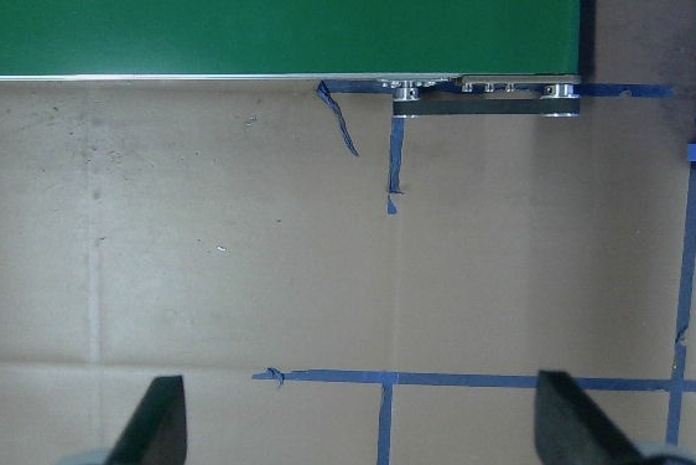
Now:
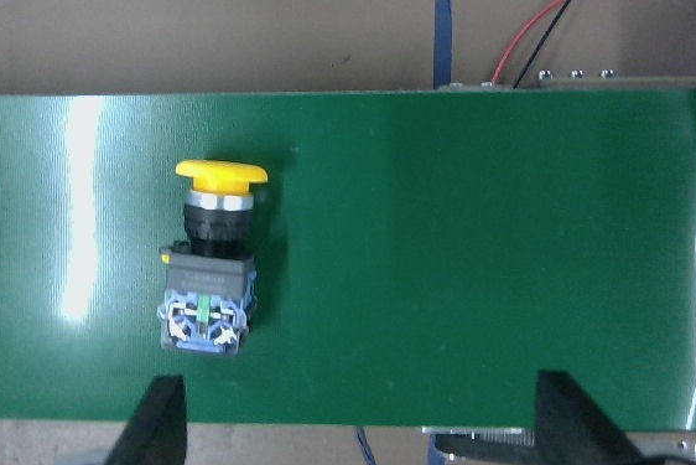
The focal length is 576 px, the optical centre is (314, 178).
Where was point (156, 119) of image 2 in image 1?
out of view
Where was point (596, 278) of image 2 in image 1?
out of view
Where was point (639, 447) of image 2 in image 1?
on the gripper
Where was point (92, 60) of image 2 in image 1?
out of view
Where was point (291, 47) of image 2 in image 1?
out of view
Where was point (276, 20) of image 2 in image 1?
out of view
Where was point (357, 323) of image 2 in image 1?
[338, 11]
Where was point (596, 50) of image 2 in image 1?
out of view
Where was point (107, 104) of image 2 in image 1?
out of view
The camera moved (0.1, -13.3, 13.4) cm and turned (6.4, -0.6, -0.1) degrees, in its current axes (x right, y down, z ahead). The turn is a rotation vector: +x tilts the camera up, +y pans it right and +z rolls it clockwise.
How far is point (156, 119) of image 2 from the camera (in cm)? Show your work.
In image 1: out of view, so can't triangulate
Depth ~ 26.5 cm
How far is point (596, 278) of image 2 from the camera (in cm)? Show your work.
In image 1: out of view, so can't triangulate
Depth ~ 25.8 cm
